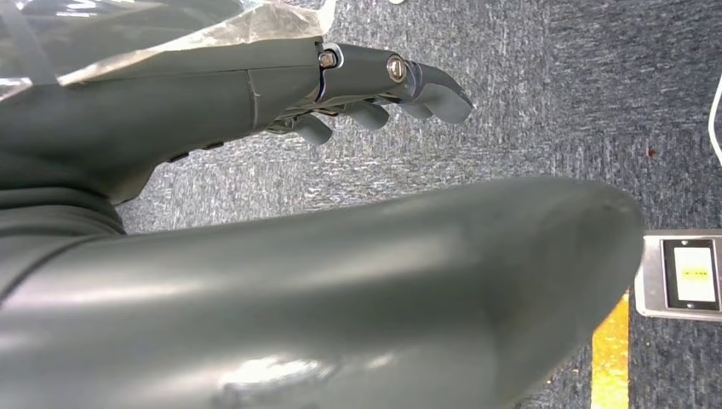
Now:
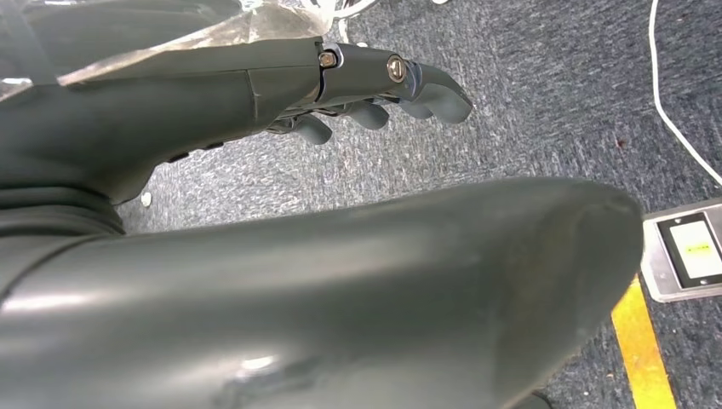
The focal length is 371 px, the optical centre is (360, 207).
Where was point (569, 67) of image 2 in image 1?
[621, 59]
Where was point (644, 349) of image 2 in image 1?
[614, 354]
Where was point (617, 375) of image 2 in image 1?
[582, 372]
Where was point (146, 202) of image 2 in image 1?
hidden
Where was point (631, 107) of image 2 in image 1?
[673, 117]
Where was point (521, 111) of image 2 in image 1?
[557, 96]
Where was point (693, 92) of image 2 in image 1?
out of view
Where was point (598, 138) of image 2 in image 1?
[630, 142]
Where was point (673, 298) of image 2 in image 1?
[657, 315]
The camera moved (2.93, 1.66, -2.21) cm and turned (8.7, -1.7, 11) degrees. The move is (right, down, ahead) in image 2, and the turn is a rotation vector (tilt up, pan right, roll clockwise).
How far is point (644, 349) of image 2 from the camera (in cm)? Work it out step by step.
Same point in image 1: (614, 354)
Lens distortion: small
With the camera's turn undone = (614, 354) rotated by (-8.7, 1.7, -11) degrees = (680, 369)
Shift in x = 680 - 644 = 36 px
Pixels from centre = 680 - 360 = 320 px
Depth = (focal length * move right - pixels from centre * move ahead) / shift = (371 * 2.93 - 320 * (-2.21)) / 36 = (1087.03 - (-707.2)) / 36 = 1794.23 / 36 = 49.8 cm
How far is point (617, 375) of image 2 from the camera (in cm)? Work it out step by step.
Same point in image 1: (582, 372)
Lens distortion: small
With the camera's turn undone = (582, 372) rotated by (-8.7, 1.7, -11) degrees = (651, 396)
Shift in x = 651 - 617 = 34 px
Pixels from centre = 651 - 360 = 291 px
Depth = (focal length * move right - pixels from centre * move ahead) / shift = (371 * 2.93 - 291 * (-2.21)) / 34 = (1087.03 - (-643.11)) / 34 = 1730.14 / 34 = 50.9 cm
